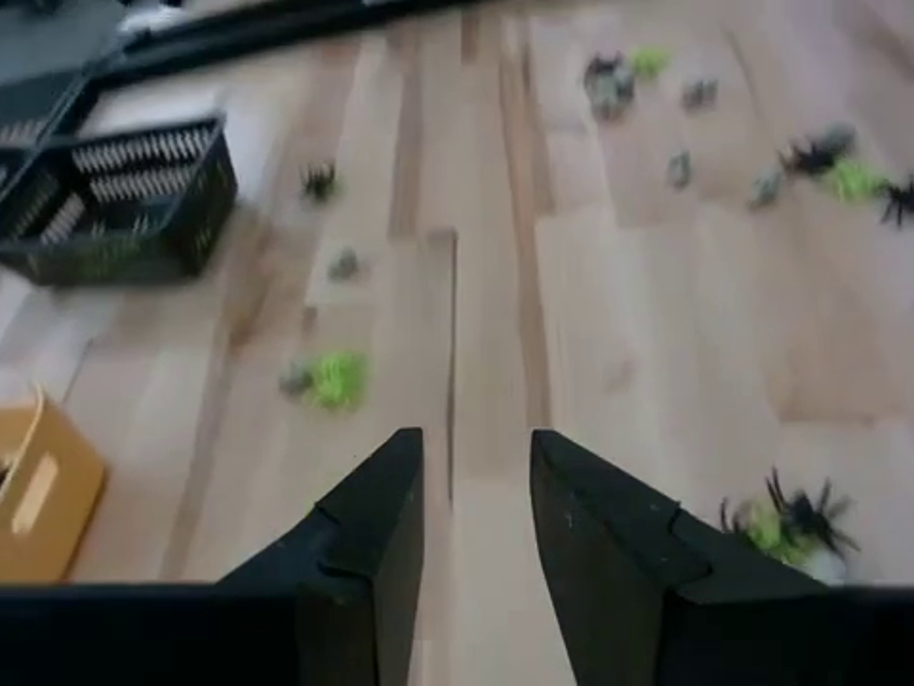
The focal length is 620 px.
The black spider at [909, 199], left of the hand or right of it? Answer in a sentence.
In this image, the black spider at [909, 199] sits on the gripper's right.

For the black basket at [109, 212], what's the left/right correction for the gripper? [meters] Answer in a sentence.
To line the gripper up with the black basket at [109, 212], it needs to move 0.245 meters left.

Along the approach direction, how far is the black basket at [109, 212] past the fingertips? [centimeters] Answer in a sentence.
Projected onto the approach axis, the distance from the fingertips to the black basket at [109, 212] comes to 36.6 centimeters.

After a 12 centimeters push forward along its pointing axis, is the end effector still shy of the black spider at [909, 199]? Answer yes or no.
Yes

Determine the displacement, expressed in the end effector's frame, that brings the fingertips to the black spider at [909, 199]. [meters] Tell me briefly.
It's 0.217 meters right, 0.024 meters up and 0.197 meters forward.

